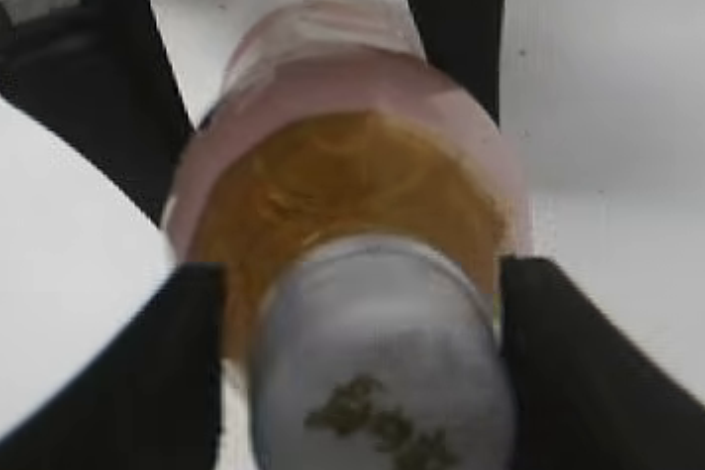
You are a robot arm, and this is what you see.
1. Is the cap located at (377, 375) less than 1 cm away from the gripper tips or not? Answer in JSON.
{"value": false}
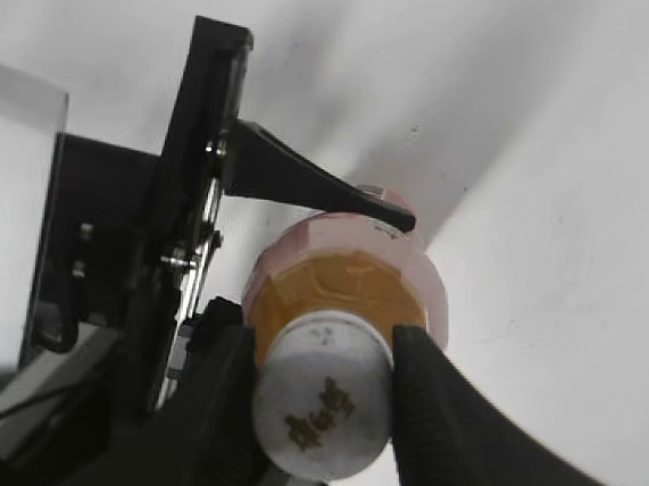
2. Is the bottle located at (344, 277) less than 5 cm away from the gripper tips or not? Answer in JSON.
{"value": true}
